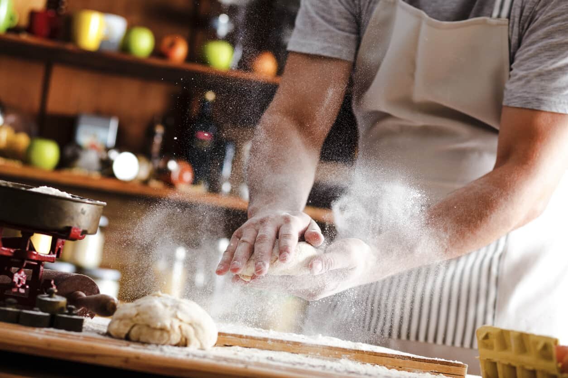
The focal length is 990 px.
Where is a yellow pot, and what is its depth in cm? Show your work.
Pixel: (88, 29)
Edges: (88, 10), (89, 50)
Size in the image = sqrt((89 - 88)^2 + (50 - 10)^2) = 40 px
True size ≈ 10.9 cm
Distance from the camera = focal length * true size / size in the image = 990 * 10.9 / 40 = 269.8 cm
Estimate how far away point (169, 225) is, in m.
2.38
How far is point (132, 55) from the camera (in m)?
2.71
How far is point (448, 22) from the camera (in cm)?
206.8
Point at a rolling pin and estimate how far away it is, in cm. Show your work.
Pixel: (82, 293)
Edges: (43, 270), (113, 313)
Size in the image = sqrt((113 - 43)^2 + (313 - 270)^2) = 82 px
True size ≈ 13.4 cm
Distance from the camera = focal length * true size / size in the image = 990 * 13.4 / 82 = 161.8 cm
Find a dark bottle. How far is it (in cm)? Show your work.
Pixel: (203, 140)
Edges: (199, 183), (208, 91)
Size in the image = sqrt((208 - 199)^2 + (183 - 91)^2) = 92 px
True size ≈ 26.6 cm
Distance from the camera = focal length * true size / size in the image = 990 * 26.6 / 92 = 286.2 cm
